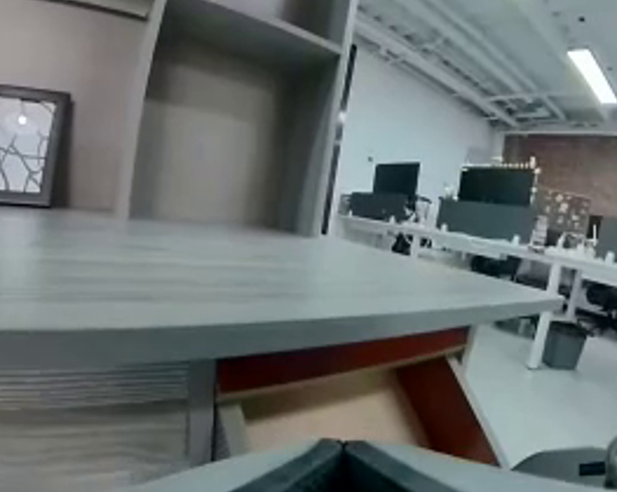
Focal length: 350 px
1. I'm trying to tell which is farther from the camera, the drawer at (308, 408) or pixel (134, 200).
pixel (134, 200)
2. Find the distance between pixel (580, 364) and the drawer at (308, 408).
around 2.97 m
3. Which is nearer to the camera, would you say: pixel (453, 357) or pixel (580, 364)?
pixel (453, 357)
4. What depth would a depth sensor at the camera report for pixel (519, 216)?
around 2.17 m
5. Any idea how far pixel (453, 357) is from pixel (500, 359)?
around 2.41 m
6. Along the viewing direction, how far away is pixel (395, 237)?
around 3.88 m
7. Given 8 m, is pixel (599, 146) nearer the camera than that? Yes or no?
yes
